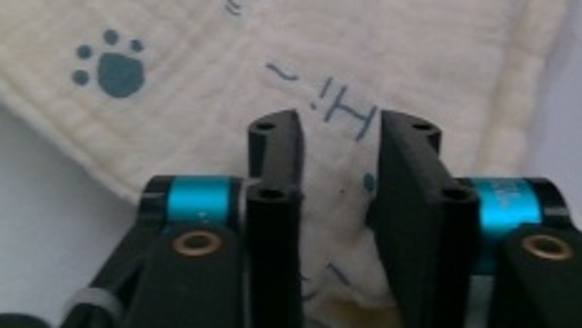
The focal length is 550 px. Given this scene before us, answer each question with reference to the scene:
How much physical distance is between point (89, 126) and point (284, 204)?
48 millimetres

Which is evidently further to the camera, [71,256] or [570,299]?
[71,256]

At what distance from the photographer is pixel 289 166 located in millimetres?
79

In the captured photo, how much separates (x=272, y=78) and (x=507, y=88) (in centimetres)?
5.4

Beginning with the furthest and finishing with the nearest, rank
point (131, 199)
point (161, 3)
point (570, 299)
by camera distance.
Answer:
1. point (161, 3)
2. point (131, 199)
3. point (570, 299)

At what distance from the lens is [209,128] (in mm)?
106

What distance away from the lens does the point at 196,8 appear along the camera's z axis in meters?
0.122

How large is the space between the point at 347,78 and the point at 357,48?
11mm

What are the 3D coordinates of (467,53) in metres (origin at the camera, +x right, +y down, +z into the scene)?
(0.040, -0.025, 0.123)

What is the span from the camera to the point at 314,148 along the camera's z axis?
0.342ft

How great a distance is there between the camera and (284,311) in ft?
0.250

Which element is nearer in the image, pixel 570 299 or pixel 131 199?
pixel 570 299

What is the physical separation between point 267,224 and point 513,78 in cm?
8.0

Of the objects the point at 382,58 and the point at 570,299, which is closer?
the point at 570,299

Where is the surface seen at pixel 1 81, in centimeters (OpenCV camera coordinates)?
(-5.4, -1.5, 9.9)

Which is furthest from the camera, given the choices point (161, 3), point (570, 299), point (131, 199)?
point (161, 3)

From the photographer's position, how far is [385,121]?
94mm

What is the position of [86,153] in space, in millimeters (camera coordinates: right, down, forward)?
(-37, -2, 99)

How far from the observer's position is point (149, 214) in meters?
0.080

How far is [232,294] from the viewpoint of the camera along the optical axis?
0.062 meters

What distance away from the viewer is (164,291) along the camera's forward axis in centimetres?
6.2

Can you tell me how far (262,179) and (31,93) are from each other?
2.03 inches
